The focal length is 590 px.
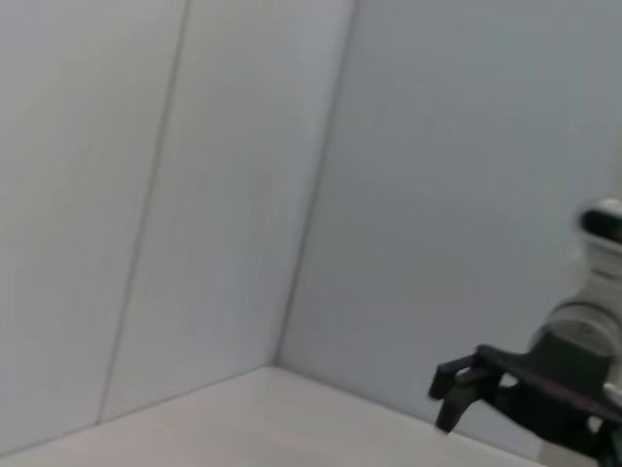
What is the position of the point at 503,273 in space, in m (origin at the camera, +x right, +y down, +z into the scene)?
(0.258, 0.049, 0.772)

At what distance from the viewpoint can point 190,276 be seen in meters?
0.620

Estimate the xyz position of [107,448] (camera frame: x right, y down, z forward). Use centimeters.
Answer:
(-17.2, 18.5, 52.1)

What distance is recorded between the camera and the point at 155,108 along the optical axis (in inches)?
19.91

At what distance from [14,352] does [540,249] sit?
60.5cm

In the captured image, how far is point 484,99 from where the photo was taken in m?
0.788

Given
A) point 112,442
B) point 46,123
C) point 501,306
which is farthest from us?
point 501,306

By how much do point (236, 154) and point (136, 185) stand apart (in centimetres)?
15.7

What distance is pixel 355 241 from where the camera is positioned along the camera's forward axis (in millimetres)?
840

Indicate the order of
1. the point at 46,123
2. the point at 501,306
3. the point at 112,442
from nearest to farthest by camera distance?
1. the point at 46,123
2. the point at 112,442
3. the point at 501,306

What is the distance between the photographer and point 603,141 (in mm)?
732

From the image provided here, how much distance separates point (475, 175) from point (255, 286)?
325 mm

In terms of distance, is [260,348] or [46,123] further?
[260,348]

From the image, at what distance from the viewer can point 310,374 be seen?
863 millimetres

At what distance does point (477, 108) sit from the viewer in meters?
0.790

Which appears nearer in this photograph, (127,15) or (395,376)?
(127,15)

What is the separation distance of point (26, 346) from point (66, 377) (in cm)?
6.2

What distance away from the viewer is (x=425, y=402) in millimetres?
805

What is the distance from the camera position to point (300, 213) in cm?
82.7

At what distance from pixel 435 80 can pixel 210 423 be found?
1.737ft

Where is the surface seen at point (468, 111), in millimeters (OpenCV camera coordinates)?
(219, -167, 794)

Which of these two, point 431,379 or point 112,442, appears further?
point 431,379

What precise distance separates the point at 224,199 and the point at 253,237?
0.094m
